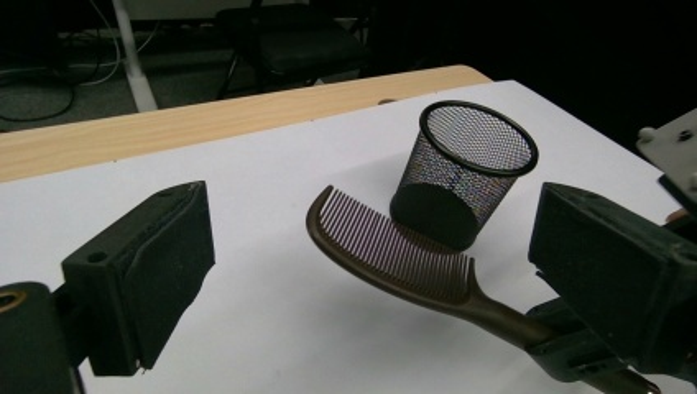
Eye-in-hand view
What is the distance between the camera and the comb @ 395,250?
21.5 cm or so.
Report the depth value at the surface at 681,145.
Close to 14.3 cm.
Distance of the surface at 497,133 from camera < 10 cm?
No
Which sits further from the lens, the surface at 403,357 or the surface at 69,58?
The farther one is the surface at 69,58.
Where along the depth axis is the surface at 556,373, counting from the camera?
That's 19.3 cm.
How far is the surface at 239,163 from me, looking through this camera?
34.0 cm.
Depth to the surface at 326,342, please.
23.6 cm, roughly.
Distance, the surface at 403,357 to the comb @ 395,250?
Roughly 7.9 cm.
